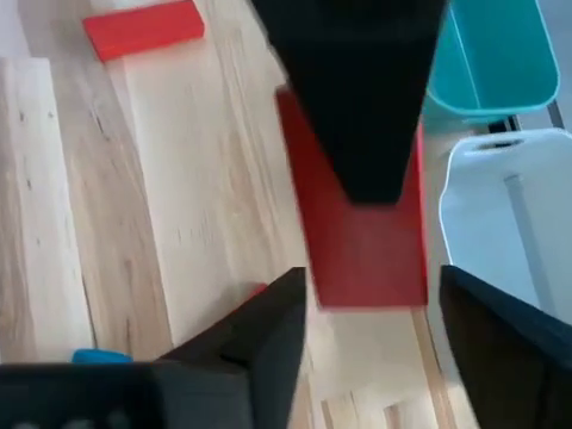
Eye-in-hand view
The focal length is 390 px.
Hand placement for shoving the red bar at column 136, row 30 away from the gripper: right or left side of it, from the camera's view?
right

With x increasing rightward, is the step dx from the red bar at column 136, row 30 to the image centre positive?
yes

